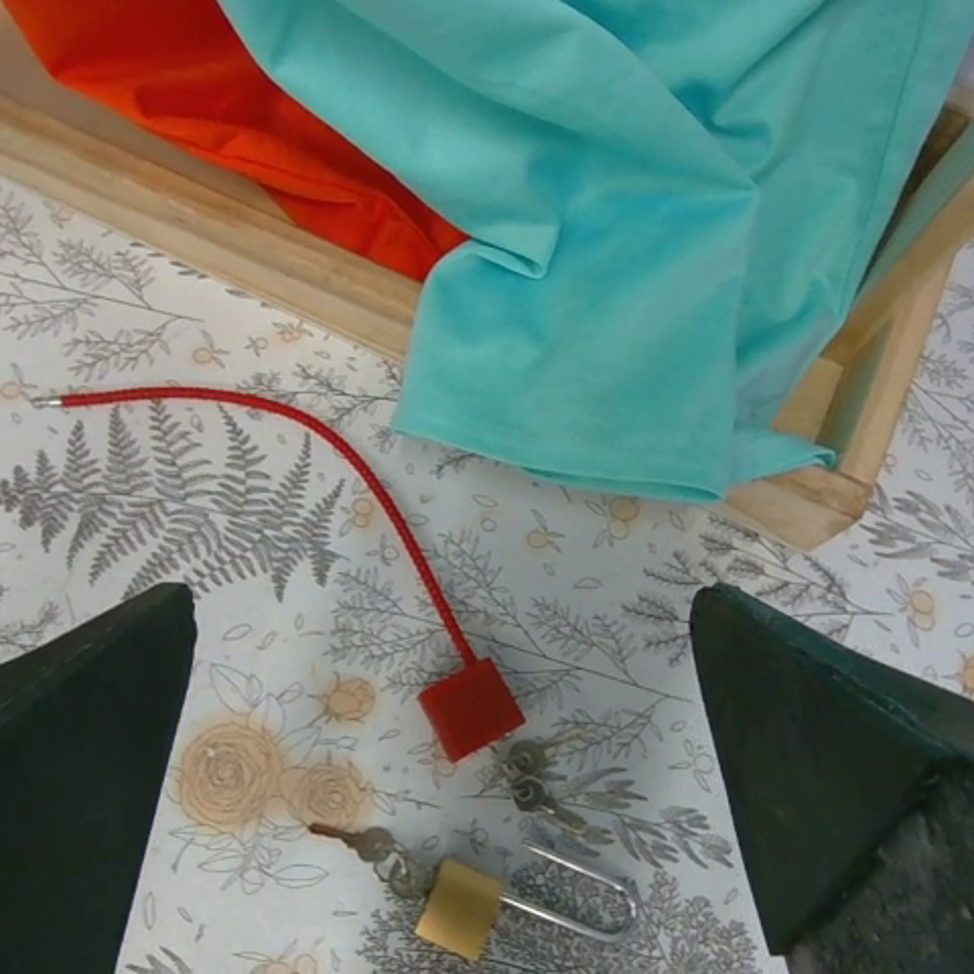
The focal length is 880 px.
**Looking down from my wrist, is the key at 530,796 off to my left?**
no

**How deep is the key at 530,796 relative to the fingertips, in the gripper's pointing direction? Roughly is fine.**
approximately 5 cm

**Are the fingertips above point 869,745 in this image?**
yes

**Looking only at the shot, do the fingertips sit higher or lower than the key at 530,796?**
higher

